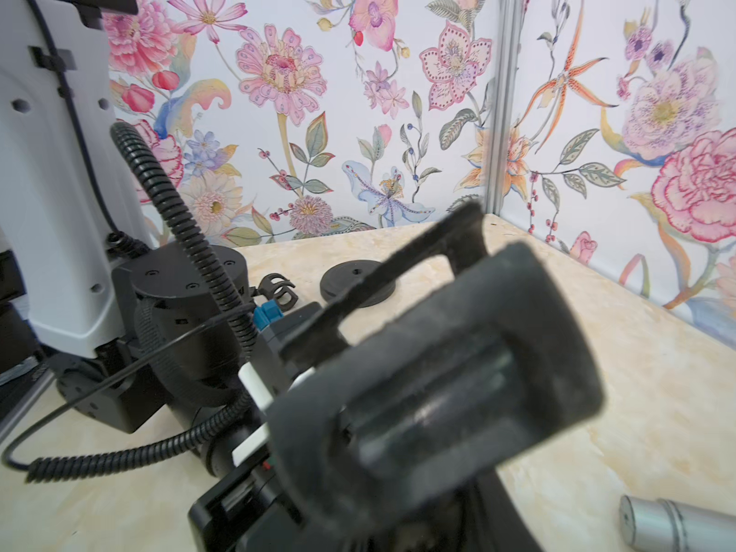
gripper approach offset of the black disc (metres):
0.353
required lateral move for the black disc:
left
